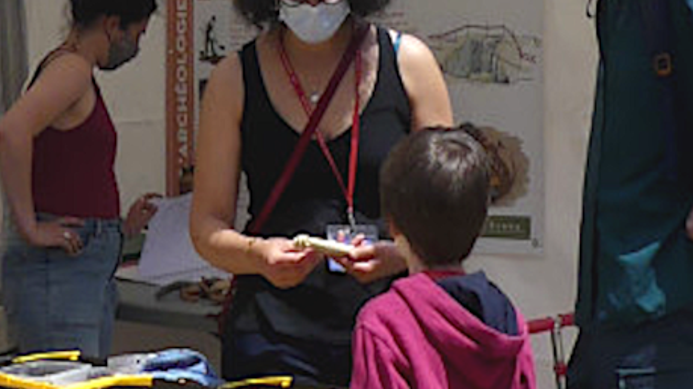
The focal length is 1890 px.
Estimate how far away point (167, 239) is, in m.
5.234
